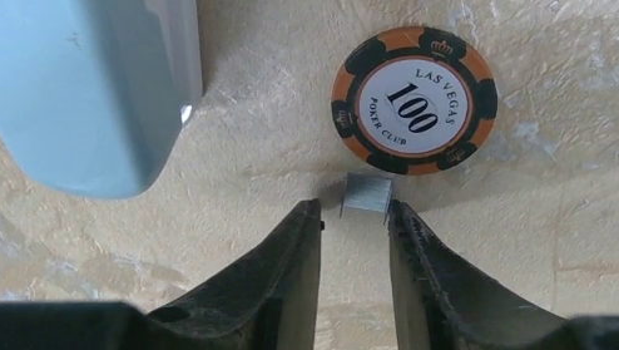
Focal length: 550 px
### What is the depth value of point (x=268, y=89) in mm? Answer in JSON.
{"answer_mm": 136}

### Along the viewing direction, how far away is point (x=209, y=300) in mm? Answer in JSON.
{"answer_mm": 84}

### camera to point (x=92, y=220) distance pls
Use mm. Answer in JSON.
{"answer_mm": 173}

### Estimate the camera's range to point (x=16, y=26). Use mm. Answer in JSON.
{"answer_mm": 83}

